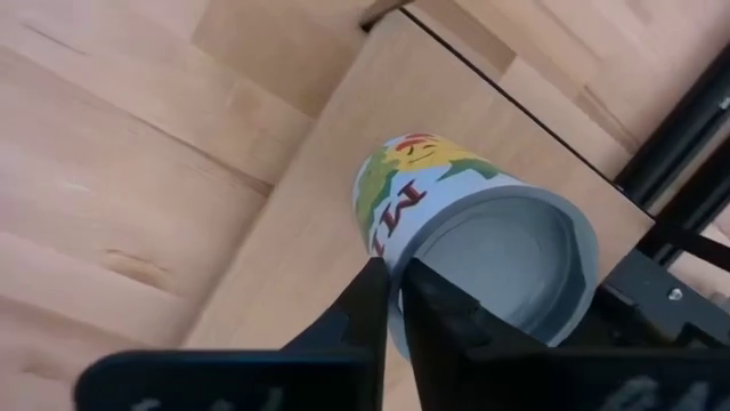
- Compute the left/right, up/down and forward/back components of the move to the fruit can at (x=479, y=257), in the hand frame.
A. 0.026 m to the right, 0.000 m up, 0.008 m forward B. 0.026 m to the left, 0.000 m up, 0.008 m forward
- A
